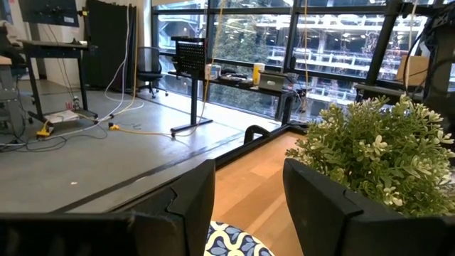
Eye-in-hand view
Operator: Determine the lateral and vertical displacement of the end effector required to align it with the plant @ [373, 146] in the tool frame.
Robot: Shift 134mm right and 39mm down.
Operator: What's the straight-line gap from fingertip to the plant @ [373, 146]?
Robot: 180mm, roughly.
